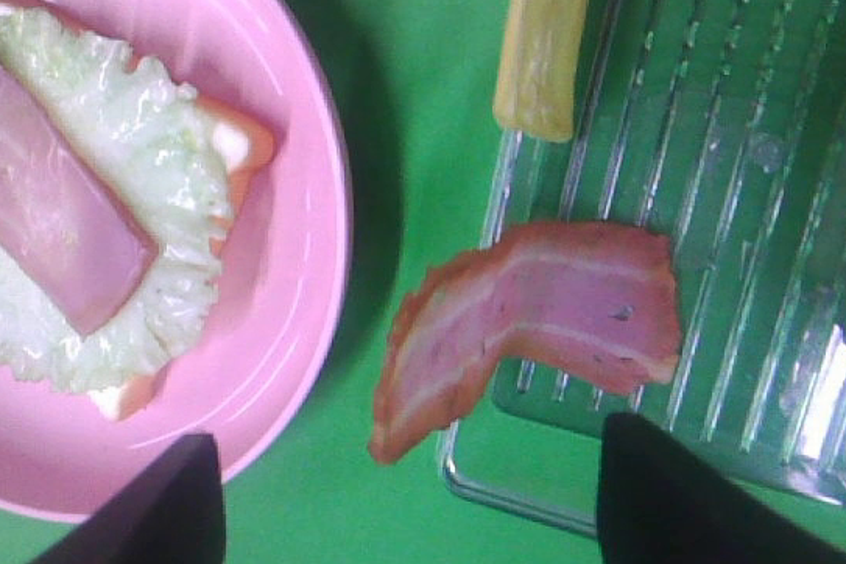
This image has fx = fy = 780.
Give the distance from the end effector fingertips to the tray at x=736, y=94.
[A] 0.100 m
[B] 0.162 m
B
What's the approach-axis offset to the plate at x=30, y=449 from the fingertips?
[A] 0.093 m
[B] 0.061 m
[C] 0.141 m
C
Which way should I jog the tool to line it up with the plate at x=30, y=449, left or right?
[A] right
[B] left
B
